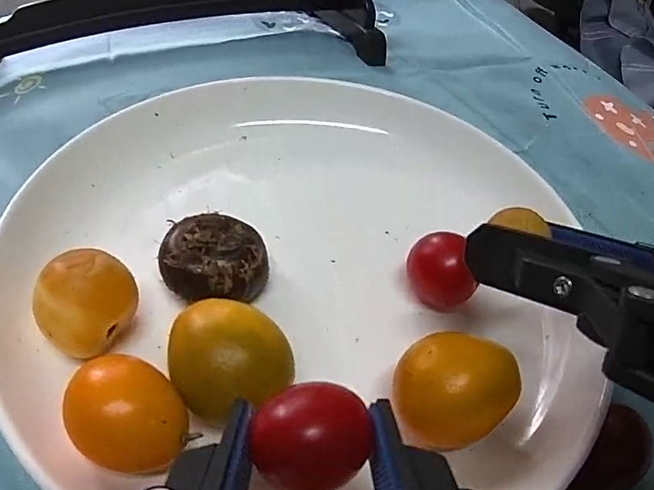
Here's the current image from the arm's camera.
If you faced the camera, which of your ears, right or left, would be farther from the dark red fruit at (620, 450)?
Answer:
right
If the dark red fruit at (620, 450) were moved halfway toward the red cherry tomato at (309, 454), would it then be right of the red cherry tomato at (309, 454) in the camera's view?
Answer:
yes
